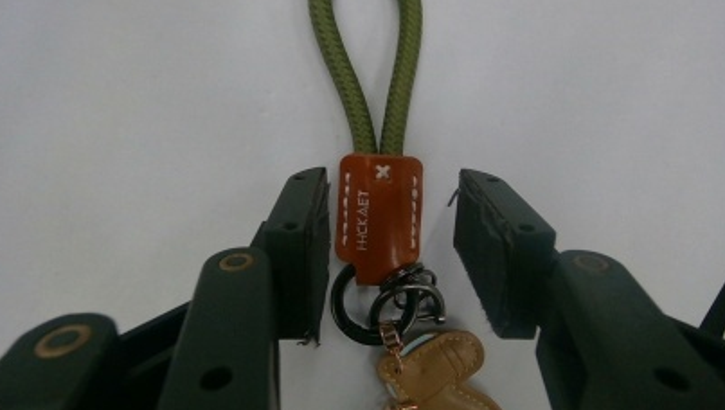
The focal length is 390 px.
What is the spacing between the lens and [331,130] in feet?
0.407

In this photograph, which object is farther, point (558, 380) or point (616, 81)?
point (616, 81)

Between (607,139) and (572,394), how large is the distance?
10.2cm

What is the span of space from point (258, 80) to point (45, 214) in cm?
7.6

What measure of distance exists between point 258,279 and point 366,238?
5.1cm

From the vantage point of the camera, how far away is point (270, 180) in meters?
0.124

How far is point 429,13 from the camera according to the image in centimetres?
12.3

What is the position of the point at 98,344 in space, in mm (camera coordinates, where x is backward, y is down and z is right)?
(-56, 20, -38)

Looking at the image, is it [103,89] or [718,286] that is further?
[718,286]

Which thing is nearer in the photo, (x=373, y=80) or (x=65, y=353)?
(x=65, y=353)

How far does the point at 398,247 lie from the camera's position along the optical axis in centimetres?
11.7

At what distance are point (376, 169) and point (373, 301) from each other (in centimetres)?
4.6

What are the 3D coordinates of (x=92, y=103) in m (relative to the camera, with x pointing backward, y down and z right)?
(-0.116, -0.030, -0.080)

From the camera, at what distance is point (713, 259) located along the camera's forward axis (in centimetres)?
14.4

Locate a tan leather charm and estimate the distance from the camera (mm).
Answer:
[438,373], 127 mm

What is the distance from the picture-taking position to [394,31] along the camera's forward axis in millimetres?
122

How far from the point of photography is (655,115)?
135 millimetres

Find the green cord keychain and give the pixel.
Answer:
(366, 72)

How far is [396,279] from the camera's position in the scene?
0.391 ft
